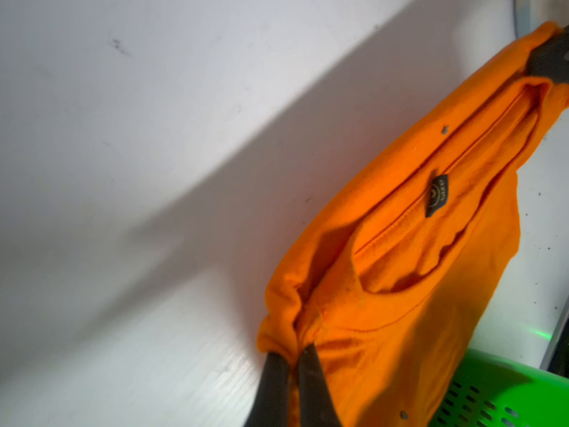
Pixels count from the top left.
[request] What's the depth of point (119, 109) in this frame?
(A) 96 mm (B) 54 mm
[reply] (A) 96 mm
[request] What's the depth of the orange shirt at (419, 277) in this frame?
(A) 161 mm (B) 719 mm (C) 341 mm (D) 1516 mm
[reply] (A) 161 mm
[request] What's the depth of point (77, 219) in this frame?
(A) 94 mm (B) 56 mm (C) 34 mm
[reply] (A) 94 mm
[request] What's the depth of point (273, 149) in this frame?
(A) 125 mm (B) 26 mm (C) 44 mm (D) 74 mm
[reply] (A) 125 mm
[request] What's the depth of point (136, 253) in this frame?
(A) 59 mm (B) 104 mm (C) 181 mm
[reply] (B) 104 mm
